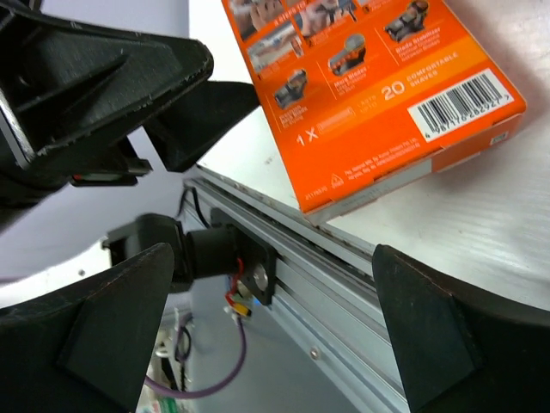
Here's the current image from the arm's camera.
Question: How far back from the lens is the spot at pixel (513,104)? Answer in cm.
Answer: 12.6

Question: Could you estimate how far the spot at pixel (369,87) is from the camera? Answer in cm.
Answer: 15.4

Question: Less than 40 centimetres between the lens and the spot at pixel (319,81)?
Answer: yep

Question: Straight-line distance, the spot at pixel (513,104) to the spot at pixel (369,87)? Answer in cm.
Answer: 5.6

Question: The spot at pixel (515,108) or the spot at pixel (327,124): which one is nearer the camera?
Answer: spot at pixel (515,108)

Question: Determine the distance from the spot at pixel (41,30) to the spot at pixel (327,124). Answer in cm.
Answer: 13.3

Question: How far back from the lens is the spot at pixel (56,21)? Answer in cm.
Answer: 14.0

